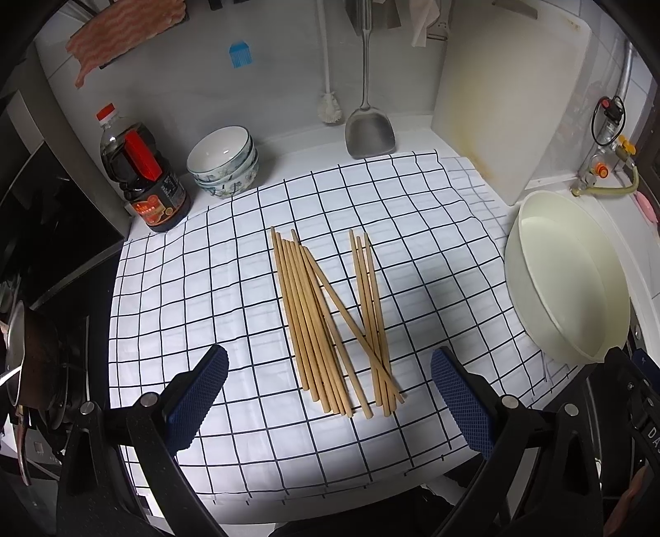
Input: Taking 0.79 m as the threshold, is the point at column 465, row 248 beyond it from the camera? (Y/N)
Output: N.
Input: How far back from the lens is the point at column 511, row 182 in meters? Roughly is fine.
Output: 0.35
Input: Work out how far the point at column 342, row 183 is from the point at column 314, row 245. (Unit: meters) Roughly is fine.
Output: 0.12
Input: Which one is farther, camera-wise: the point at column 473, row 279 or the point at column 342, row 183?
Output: point at column 342, row 183
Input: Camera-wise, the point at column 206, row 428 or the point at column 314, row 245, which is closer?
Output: point at column 206, row 428
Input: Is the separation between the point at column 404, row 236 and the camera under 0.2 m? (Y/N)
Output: N.
